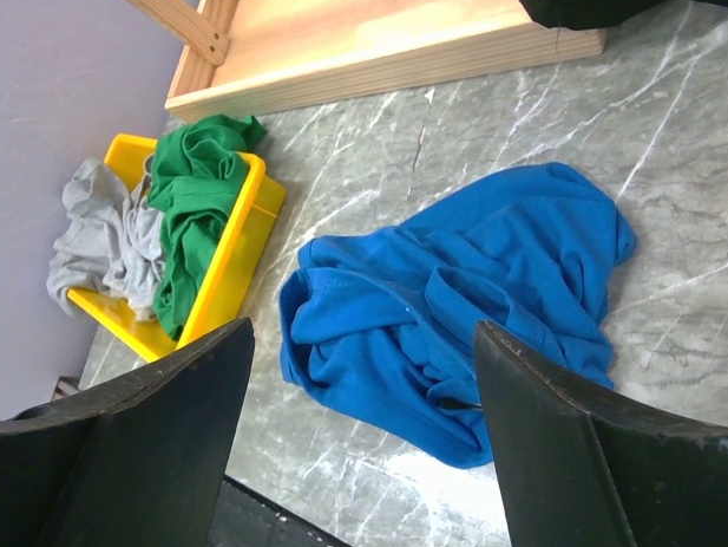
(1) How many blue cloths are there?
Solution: There is one blue cloth.
(2) How distant is the spot at x=244, y=247 from point x=313, y=516?
Solution: 10.8 inches
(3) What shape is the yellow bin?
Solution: Roughly rectangular, with an open top.
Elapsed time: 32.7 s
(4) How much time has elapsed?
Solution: 32.7 seconds have elapsed.
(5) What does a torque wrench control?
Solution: It controls how much twisting force is applied when tightening a fastener.
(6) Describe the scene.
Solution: A crumpled cloth lies on a grey marble-patterned surface, in front of two dark gripper fingers. To the left, a bin holds more fabric, and a wooden frame or box sits at the top.
(7) Please identify which of point x=464, y=273 and the spot at x=244, y=247 is nearest the camera.
Solution: Point x=464, y=273
(8) Distance from camera to point x=313, y=516 minus distance to point x=581, y=456: what is it?
Solution: 13.2 inches
